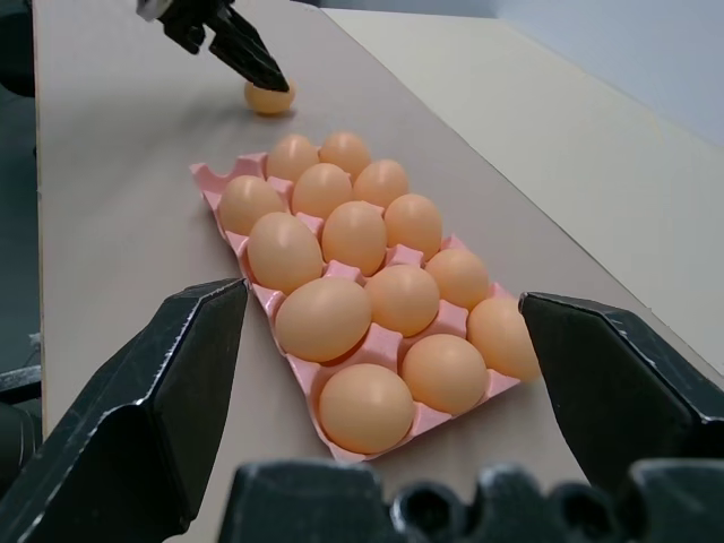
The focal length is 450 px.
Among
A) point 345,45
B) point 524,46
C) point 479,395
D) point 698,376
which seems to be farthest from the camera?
point 524,46

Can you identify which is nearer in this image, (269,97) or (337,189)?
(337,189)

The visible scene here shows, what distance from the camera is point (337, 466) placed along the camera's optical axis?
0.160 ft

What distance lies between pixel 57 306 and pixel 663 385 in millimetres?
278

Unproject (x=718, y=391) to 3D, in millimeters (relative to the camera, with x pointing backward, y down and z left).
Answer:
(-60, 16, -49)

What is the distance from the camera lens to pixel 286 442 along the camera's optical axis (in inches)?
8.39

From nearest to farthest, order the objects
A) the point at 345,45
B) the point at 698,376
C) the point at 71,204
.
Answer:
the point at 698,376, the point at 71,204, the point at 345,45

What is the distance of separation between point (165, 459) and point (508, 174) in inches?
17.14

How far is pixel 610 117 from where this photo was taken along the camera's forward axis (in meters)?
0.61

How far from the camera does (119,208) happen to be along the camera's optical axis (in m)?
0.31

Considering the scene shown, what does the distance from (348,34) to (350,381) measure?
63.6 centimetres

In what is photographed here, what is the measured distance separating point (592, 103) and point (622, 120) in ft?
0.18

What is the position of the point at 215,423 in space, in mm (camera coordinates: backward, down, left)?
(-77, 27, 24)

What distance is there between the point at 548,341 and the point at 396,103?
475mm

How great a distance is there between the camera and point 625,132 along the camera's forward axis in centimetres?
57.8

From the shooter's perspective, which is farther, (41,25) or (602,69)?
(602,69)

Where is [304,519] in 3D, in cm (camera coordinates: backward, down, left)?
(-4.4, 2.5, 0.5)

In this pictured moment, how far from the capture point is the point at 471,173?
0.43m

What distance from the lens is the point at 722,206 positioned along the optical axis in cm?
46.7

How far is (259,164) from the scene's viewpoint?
1.073ft

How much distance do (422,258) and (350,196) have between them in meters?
0.07

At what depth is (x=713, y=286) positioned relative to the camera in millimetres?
358

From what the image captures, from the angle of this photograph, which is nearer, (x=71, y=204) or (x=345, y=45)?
(x=71, y=204)
